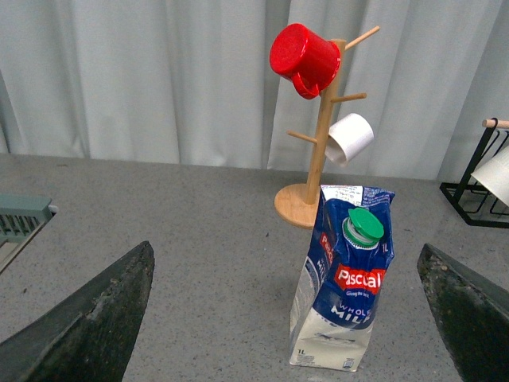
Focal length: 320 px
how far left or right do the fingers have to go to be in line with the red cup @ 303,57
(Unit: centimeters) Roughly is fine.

Something like 5 centimeters to the right.

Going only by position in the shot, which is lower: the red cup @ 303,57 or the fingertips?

In the shot, the fingertips appear lower than the red cup @ 303,57.

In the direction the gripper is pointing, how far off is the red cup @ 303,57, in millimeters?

Something like 338 millimeters.

